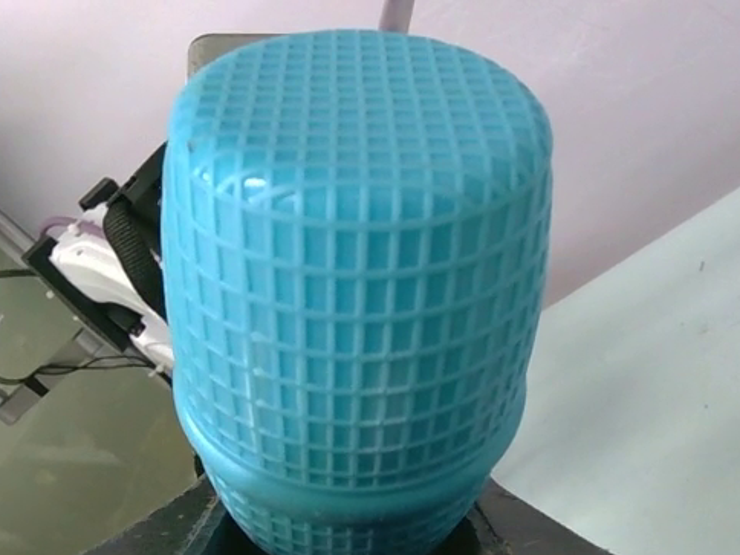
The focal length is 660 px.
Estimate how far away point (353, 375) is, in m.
0.073
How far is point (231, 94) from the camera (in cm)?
7.1
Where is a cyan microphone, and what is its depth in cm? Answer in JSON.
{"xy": [355, 228], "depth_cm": 6.2}
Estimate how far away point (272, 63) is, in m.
0.077
